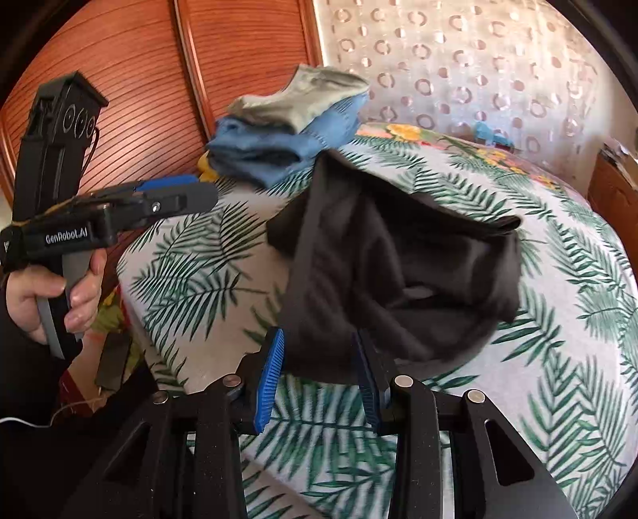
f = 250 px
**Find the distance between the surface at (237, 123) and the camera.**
Approx. 30.3 centimetres

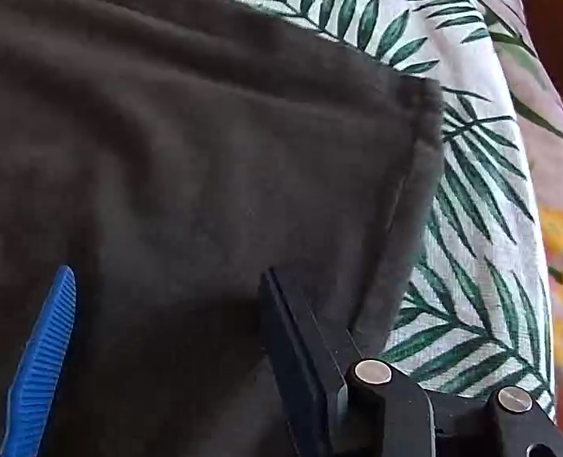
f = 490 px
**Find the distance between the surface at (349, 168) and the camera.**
Approx. 14.9 centimetres

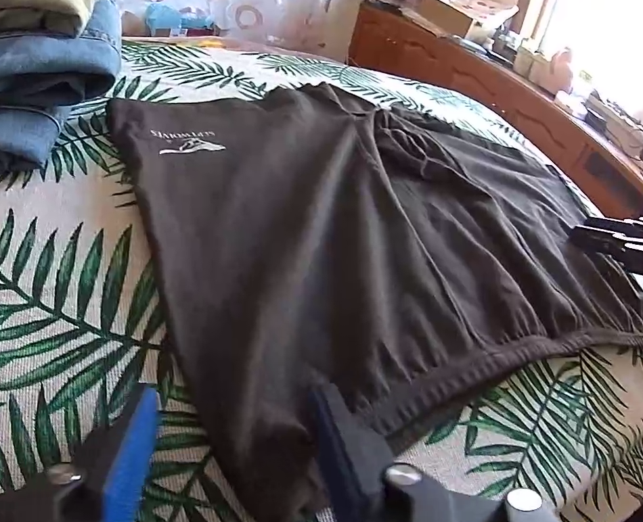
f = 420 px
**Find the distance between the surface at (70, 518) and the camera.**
Approx. 5.4 centimetres

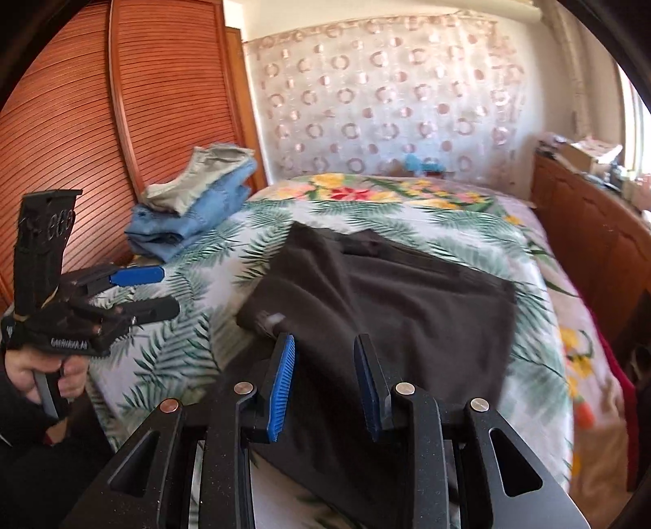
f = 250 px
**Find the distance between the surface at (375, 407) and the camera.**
Approx. 7.1 centimetres

